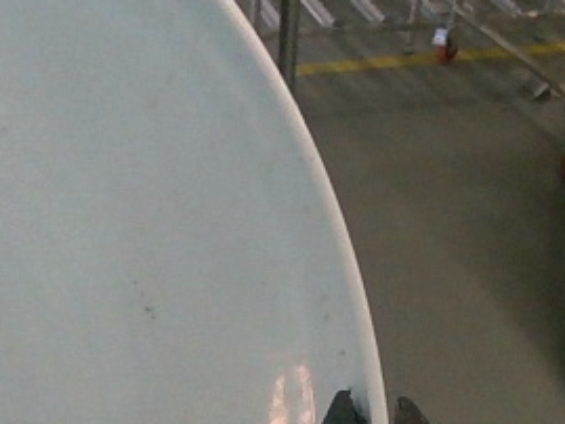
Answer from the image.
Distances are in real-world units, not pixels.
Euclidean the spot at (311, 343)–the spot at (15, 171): 2.2 inches
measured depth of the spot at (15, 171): 5.1 inches
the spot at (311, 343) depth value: 4.0 inches
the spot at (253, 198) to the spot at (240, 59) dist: 0.7 inches
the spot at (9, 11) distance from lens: 5.0 inches
